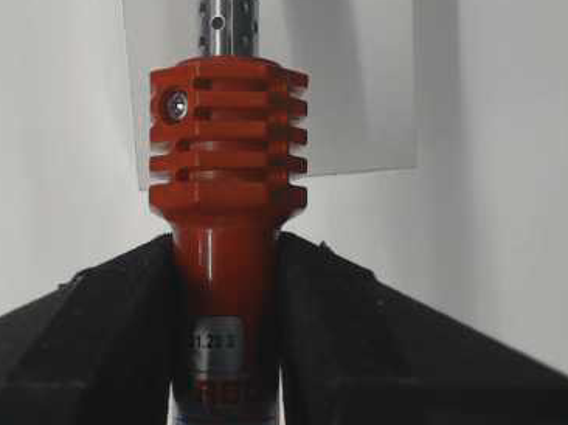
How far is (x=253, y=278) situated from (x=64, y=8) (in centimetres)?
8.4

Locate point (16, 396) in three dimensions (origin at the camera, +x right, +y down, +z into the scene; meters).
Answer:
(-0.021, 0.015, 0.079)

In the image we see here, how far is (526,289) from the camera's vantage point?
22.7 cm

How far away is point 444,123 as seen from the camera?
0.712 feet

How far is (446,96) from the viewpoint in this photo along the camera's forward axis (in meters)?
0.216

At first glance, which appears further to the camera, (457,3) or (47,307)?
(457,3)

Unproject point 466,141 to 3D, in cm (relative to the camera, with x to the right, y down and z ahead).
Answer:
(3.9, -1.5, 21.8)

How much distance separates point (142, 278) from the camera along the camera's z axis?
12.4 cm

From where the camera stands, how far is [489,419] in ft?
0.254

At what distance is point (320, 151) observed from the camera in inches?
7.72

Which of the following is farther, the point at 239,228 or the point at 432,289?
the point at 432,289

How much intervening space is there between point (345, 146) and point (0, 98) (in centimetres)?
7.1

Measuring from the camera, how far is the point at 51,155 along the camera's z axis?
0.207 meters

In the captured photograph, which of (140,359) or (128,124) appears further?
(128,124)

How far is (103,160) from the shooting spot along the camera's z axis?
0.209m

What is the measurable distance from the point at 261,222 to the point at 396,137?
0.057 meters

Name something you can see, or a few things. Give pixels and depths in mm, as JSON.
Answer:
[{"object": "soldering iron", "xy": [224, 169], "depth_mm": 148}]
